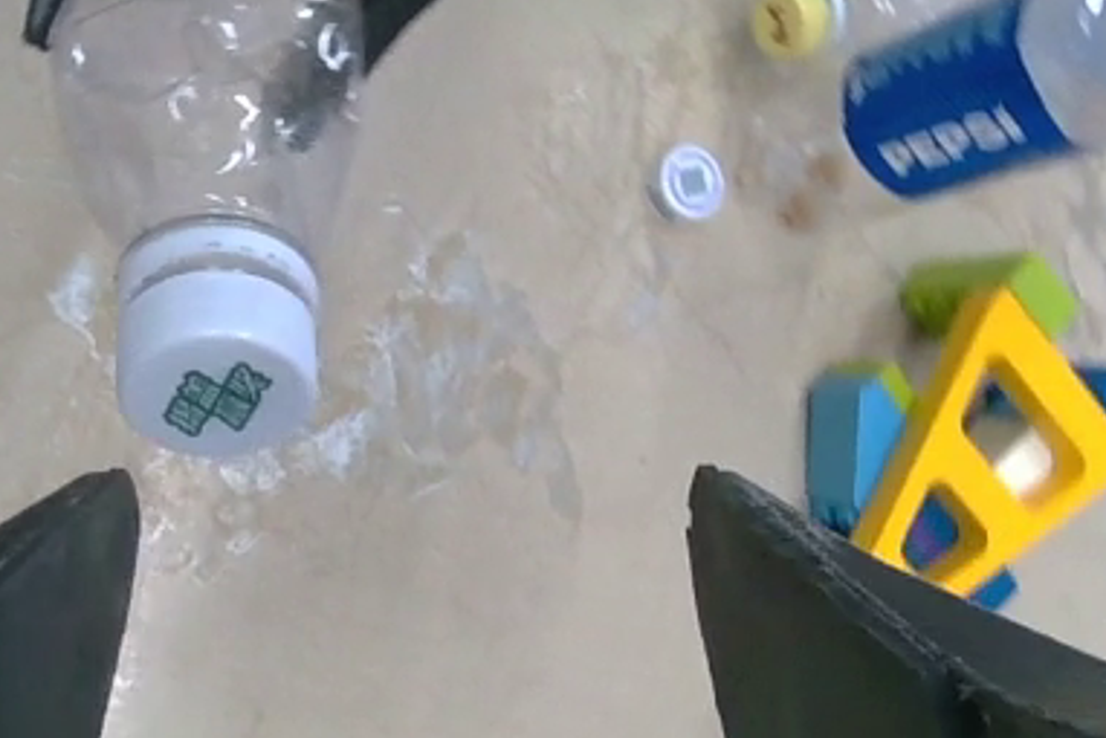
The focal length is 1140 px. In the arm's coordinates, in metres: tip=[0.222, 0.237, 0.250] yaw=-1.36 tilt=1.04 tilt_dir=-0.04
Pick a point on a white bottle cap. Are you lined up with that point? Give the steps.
White bottle cap: at (215, 360)
Going straight down, the gripper lands at: (140, 492)
Offset right in the picture: about -0.022 m (as if seen from straight overhead; perspective puts the point's pixel right of the landing spot)
Offset up in the picture: about 0.019 m
Picture right, in the arm's axes = (cos(yaw), sin(yaw)) = (cos(-1.36), sin(-1.36)) = (0.209, -0.978)
Picture up, in the arm's axes = (-sin(yaw), cos(yaw)) = (0.978, 0.209)
Move = offset right * picture right + offset up * picture up = -0.022 * (0.209, -0.978) + 0.019 * (0.978, 0.209) = (0.014, 0.025) m
Target = tip + move = (0.222, 0.237) + (0.014, 0.025) = (0.236, 0.262) m
Distance to move = sqrt(0.014^2 + 0.025^2) = 0.029 m
Lined up (within 0.02 m)? 0.029 >= 0.02, so no
